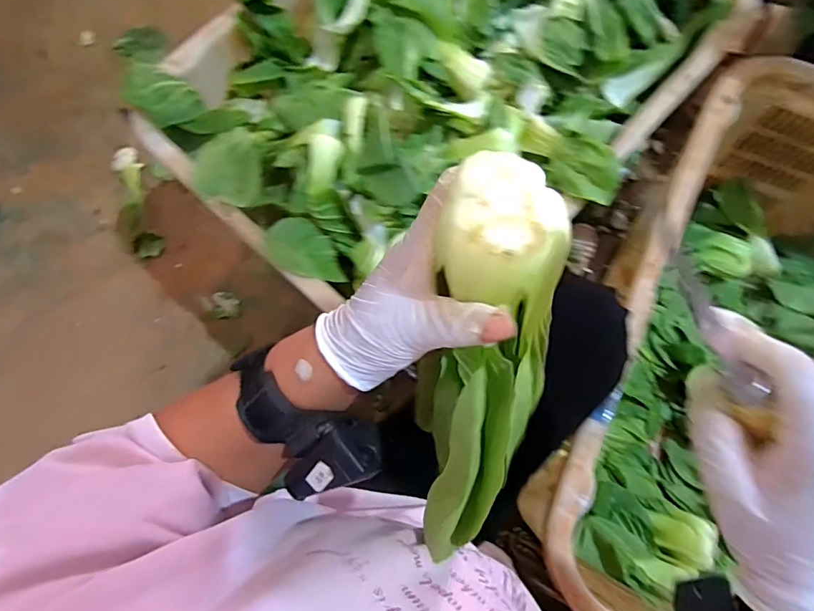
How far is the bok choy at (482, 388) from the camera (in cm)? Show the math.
Endpoints: (516, 153), (438, 563)
True span: about 21.2 cm
Span in the image = sqrt((516 - 438)^2 + (563 - 153)^2) = 417 px
Focal length: about 470 px
Distance from the camera = focal length * true span / span in the image = 470 * 21.2 / 417 = 23.9 cm
